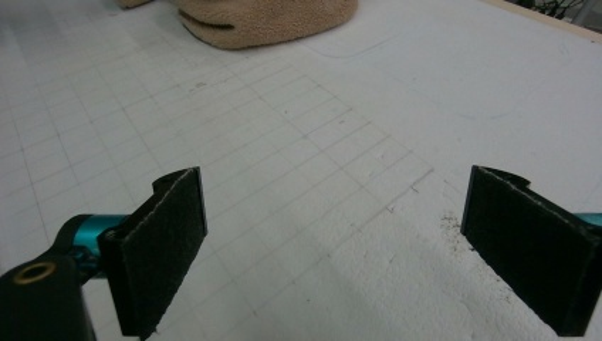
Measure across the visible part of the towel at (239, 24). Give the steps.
Actual size ≈ 16.1 cm
Opposite edges: (183, 24), (340, 24)
Size in the image = 340 − 183 = 157 px
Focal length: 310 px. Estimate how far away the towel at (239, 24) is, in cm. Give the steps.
Distance = focal length × actual size / size in the image = 310 × 16.1 / 157 = 31.8 cm
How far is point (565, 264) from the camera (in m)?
0.064
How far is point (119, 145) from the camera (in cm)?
22.0
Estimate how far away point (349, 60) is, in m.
0.288
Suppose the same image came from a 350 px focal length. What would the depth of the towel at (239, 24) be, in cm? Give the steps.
Distance = focal length × actual size / size in the image = 350 × 16.1 / 157 = 35.9 cm
